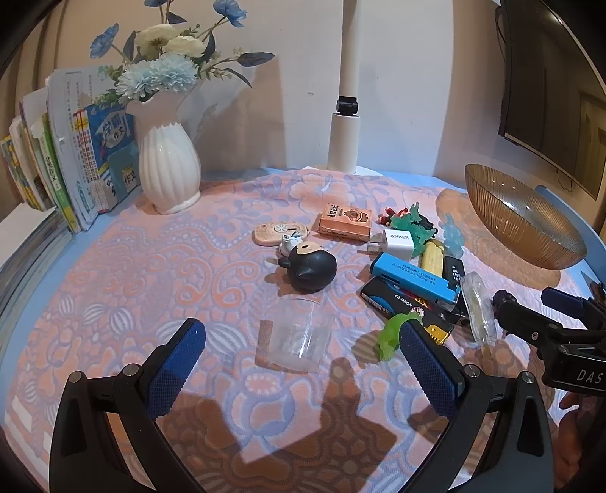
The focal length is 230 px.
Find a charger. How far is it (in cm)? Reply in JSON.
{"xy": [396, 243], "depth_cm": 20.4}
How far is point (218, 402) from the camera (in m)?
0.115
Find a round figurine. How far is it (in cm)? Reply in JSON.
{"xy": [311, 267], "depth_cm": 17.0}
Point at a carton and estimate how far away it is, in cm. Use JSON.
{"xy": [345, 222], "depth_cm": 23.8}
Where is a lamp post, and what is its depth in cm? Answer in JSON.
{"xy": [347, 125], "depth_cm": 31.2}
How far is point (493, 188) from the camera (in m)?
0.311
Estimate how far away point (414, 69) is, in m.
0.309
